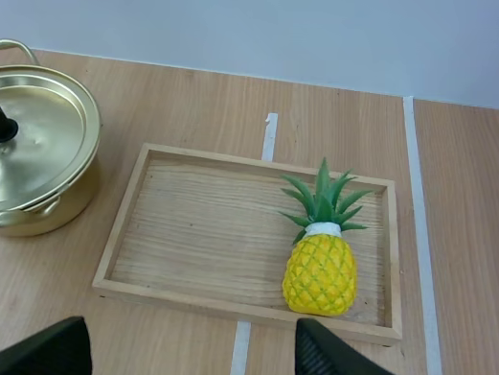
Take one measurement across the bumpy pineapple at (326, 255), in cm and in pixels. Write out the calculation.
Actual size ≈ 13.0 cm
Endpoints: (326, 161), (326, 315)
Apparent size = 315 - 161 = 154 px
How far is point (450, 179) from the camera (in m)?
0.402
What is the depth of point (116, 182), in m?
0.389
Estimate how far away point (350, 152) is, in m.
0.415
